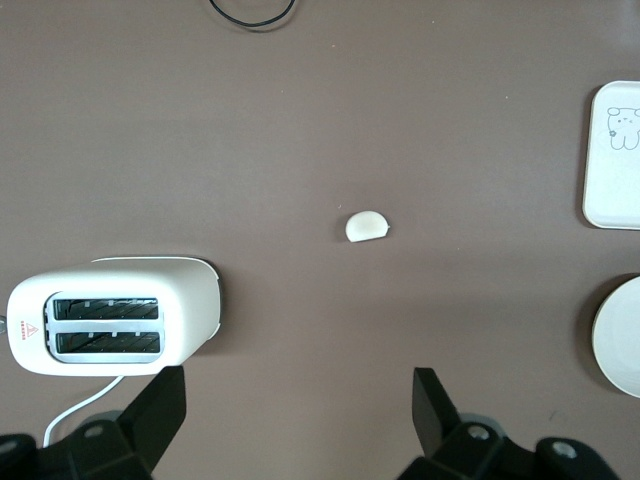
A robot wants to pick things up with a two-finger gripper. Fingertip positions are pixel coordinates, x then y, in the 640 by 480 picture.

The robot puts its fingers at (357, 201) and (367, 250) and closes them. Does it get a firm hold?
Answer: Yes

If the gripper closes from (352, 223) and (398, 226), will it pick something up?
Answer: No

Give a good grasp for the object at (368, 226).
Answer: [[363, 206], [366, 244]]

